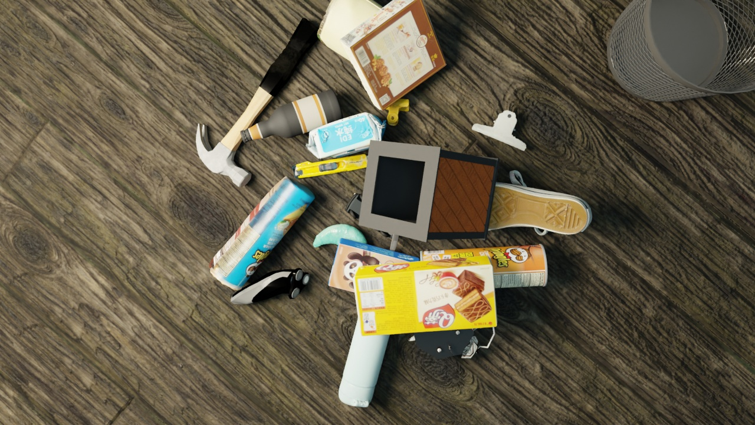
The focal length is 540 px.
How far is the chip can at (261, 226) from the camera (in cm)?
100.7
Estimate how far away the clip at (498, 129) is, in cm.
97.8
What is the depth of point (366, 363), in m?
0.976
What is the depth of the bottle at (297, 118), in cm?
97.1
